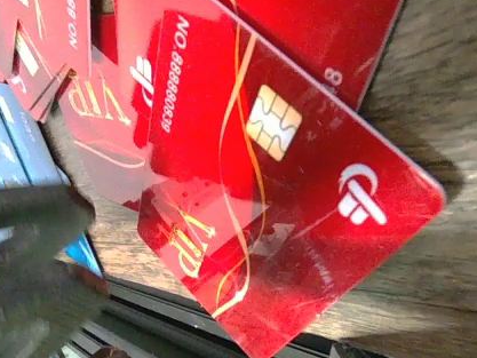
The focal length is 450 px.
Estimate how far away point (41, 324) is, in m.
0.10
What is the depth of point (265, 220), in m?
0.09
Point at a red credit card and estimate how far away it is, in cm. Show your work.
Location: (276, 200)
Edges: (155, 81), (357, 283)
Apparent size = sqrt((357 - 155)^2 + (283 - 81)^2) = 286 px
True size: about 5.5 cm
Depth = focal length * true size / apparent size = 450 * 5.5 / 286 = 8.7 cm
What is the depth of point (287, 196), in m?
0.08
